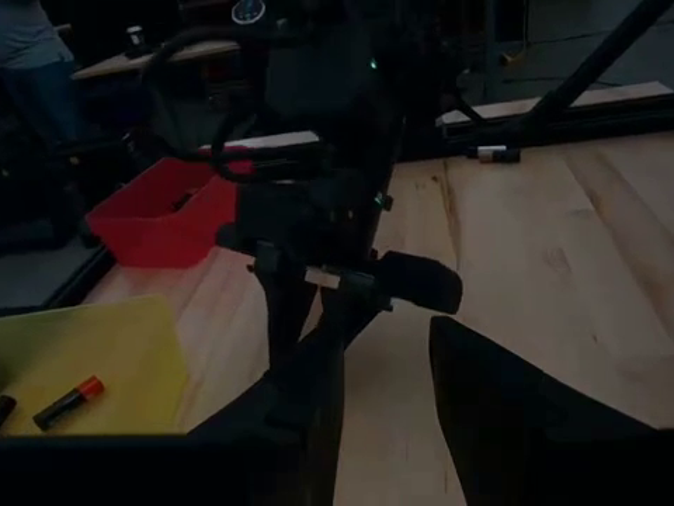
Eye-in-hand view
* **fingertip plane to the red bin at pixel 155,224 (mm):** 351
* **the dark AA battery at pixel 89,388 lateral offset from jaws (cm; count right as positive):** -21.1
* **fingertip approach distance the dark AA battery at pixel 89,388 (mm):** 197
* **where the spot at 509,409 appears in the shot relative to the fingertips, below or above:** below
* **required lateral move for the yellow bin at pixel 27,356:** left
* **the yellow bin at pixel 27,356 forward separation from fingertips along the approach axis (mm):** 222
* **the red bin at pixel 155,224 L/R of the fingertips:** left
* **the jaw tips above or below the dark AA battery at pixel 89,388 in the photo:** above
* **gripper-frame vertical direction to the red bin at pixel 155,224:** down
